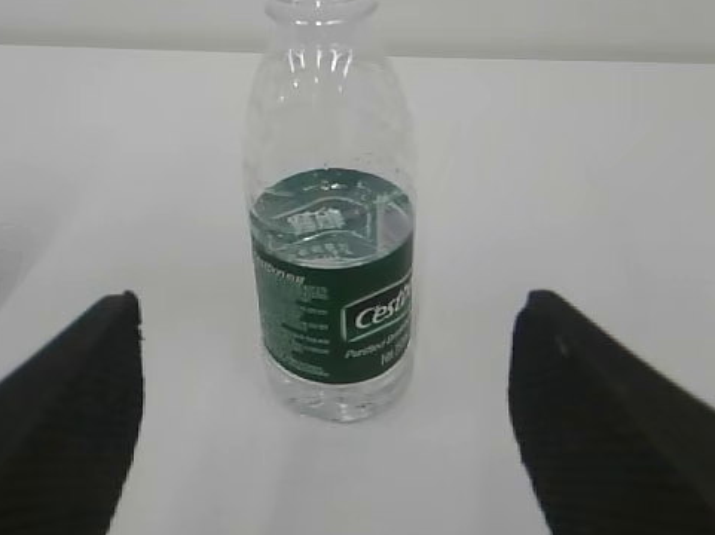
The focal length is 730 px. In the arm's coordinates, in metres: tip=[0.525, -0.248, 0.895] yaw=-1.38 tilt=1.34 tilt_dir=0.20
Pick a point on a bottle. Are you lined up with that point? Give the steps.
Bottle: at (332, 222)
Going straight down, the gripper lands: below the image
Error right in the image ≈ 0.005 m
Error up in the image ≈ 0.104 m
Image right, in the arm's axes = (cos(yaw), sin(yaw)) = (cos(-1.38), sin(-1.38)) = (0.190, -0.982)
Image up, in the arm's axes = (-sin(yaw), cos(yaw)) = (0.982, 0.190)
Move = error right × image right + error up × image up = 0.005 × (0.190, -0.982) + 0.104 × (0.982, 0.190) = (0.103, 0.015) m
Target = tip + move = (0.525, -0.248) + (0.103, 0.015) = (0.628, -0.233) m
Length of the move = √(0.103² + 0.015²) = 0.104 m
Lined up (within 0.02 m)? 0.104 ≥ 0.02, so no
